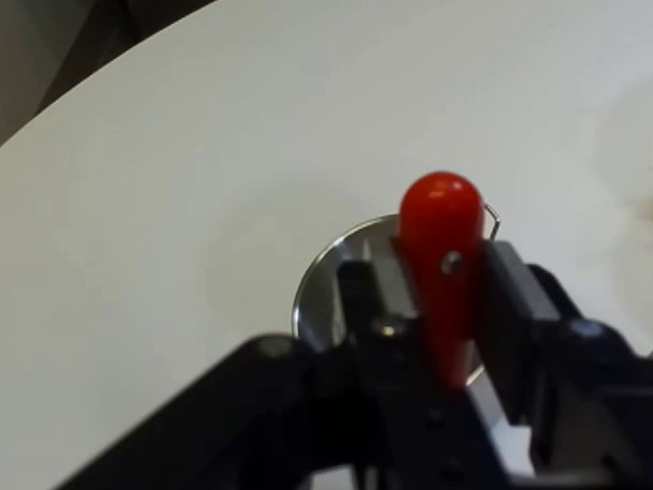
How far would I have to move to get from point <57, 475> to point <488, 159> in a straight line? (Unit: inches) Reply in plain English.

In the real scene, point <57, 475> and point <488, 159> are separated by 12.3 in, point to point.

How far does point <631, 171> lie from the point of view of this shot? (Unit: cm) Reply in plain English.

Point <631, 171> appears at a camera distance of 44.2 cm.

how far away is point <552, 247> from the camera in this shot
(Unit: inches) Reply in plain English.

The depth of point <552, 247> is 17.0 in.

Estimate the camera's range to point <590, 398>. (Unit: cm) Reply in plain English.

Seen from the camera, point <590, 398> lies at a depth of 11.0 cm.

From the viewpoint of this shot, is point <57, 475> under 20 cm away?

No.

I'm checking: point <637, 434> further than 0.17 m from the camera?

No.

